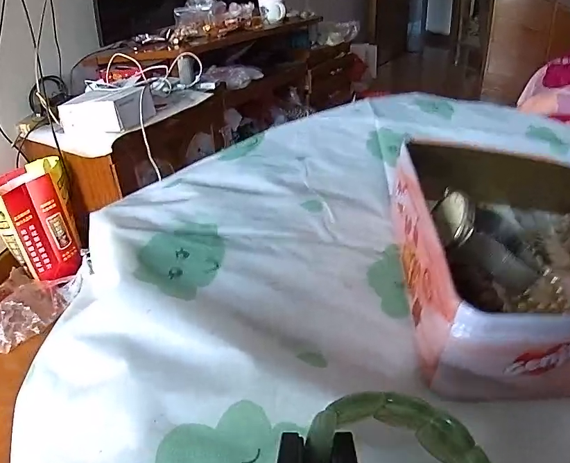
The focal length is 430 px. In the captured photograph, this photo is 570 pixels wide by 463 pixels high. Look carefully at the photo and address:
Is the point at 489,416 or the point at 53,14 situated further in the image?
the point at 53,14

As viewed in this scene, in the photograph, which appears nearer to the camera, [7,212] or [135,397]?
[135,397]

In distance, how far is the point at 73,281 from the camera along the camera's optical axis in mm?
1104

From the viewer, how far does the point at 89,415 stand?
141 millimetres

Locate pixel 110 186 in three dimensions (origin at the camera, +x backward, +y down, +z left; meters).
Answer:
(-1.052, -0.135, 0.451)

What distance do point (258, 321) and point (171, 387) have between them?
0.048 metres

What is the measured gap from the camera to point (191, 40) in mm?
1215

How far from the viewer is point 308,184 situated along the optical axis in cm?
28.1

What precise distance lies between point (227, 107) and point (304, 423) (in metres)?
1.317

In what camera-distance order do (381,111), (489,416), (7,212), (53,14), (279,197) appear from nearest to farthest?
(489,416), (279,197), (381,111), (7,212), (53,14)

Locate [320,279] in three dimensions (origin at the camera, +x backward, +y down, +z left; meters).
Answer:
(-0.205, 0.023, -0.017)

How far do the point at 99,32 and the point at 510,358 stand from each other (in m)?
1.409

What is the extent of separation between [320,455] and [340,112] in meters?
0.337

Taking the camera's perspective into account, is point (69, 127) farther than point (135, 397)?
Yes

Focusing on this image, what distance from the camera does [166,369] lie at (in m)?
0.152

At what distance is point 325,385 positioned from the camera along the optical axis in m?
0.148

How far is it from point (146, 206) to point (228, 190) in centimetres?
5.3

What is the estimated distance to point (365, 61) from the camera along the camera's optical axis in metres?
2.677

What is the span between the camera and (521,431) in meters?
0.134

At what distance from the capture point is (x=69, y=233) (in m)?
1.132

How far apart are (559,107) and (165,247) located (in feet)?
3.234

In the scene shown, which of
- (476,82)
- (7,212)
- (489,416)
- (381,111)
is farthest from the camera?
(476,82)

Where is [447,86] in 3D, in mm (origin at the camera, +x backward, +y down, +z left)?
(-2957, -1153, -1182)
